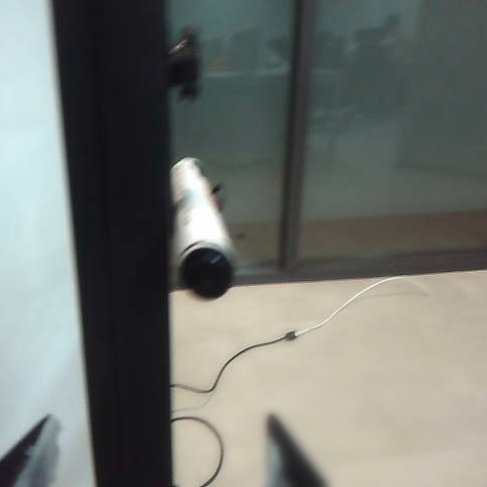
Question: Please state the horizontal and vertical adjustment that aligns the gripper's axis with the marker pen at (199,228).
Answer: Right: 0.6 centimeters; up: 1.3 centimeters

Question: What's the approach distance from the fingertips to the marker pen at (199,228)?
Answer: About 5.8 centimeters

